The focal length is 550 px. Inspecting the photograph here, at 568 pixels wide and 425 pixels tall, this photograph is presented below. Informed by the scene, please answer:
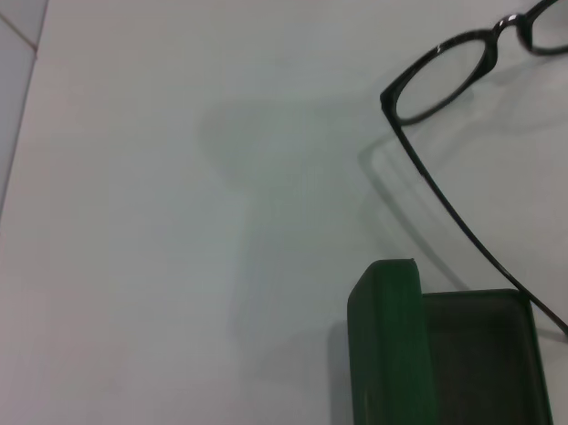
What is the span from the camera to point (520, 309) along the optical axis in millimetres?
262

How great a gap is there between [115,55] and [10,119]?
0.082m

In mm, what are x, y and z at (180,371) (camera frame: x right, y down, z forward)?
(-55, 85, 296)

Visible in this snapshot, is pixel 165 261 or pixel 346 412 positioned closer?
pixel 346 412

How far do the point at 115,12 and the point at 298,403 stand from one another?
0.295 m

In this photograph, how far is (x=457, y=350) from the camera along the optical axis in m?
0.263

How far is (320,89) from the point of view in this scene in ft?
1.108

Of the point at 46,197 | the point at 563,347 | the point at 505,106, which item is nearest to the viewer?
the point at 563,347

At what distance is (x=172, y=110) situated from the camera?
1.172 ft

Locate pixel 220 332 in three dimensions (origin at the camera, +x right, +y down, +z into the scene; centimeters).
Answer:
(-3.4, 6.5, 29.9)

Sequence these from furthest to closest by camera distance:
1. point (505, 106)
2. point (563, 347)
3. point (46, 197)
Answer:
point (46, 197), point (505, 106), point (563, 347)

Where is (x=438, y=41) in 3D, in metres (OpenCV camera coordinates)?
(0.091, -0.100, 0.330)

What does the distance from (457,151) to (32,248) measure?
25.8 centimetres

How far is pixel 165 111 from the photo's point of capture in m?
0.358

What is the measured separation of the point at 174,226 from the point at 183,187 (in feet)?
0.083

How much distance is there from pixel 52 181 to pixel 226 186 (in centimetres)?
11.8

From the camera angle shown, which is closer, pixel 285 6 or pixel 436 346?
pixel 436 346

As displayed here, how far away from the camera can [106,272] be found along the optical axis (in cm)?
32.7

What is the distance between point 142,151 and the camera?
35.1 cm

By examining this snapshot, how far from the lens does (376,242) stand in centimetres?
29.6

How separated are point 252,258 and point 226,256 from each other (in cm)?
1.5

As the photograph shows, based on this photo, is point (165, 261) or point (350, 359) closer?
point (350, 359)

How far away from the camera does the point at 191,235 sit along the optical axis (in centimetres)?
32.3
